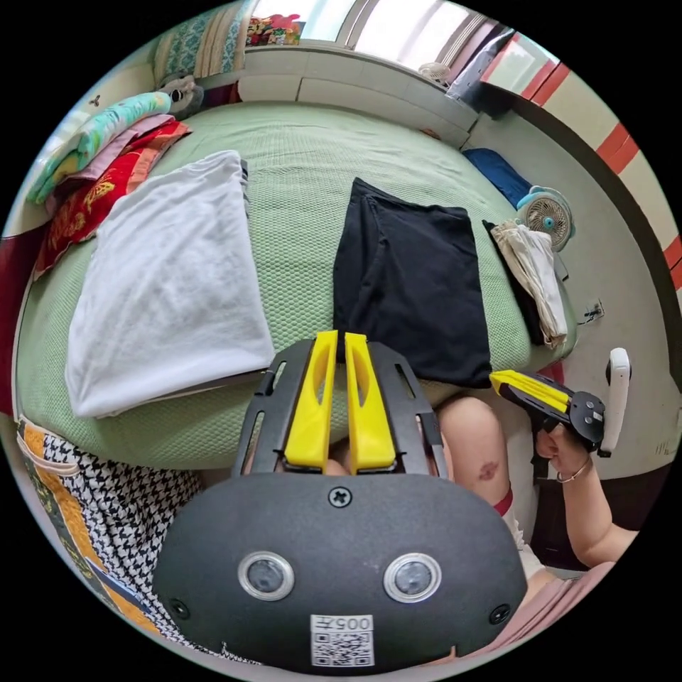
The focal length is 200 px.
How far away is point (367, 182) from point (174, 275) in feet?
1.443

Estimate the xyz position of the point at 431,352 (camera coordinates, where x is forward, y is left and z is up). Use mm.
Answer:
(291, -133, -11)

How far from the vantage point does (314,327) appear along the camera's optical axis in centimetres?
25.8

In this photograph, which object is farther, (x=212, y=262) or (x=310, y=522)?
(x=212, y=262)

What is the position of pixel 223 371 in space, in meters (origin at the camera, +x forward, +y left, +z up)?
(0.186, 0.127, -0.027)

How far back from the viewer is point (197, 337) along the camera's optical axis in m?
0.183

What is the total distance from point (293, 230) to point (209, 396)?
0.266 metres

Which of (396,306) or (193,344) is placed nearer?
(193,344)

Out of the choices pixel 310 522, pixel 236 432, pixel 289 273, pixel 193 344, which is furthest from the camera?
pixel 289 273

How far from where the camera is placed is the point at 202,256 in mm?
186

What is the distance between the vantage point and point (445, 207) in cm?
41.1

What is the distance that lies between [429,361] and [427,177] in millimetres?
616

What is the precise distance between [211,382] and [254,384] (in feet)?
0.170

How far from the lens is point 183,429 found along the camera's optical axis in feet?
0.612

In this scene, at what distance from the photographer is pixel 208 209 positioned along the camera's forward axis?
7.65 inches

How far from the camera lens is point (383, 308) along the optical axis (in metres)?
0.288

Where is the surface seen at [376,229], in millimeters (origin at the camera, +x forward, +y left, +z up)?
(328, -58, 213)

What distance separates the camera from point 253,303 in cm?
20.4

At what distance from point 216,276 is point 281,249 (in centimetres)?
11.2

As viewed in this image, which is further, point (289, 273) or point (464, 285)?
point (464, 285)

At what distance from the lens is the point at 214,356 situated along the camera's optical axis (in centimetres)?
18.7

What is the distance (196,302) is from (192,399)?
115 millimetres

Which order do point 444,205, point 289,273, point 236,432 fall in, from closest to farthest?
1. point 236,432
2. point 289,273
3. point 444,205
